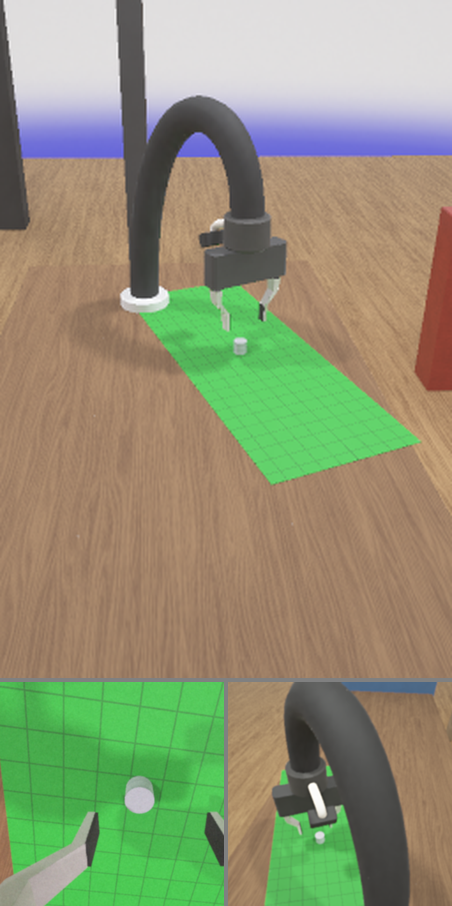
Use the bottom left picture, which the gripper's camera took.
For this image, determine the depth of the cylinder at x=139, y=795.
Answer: 0.156m.
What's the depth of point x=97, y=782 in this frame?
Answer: 0.178m.
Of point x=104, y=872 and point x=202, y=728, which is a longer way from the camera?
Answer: Point x=104, y=872.
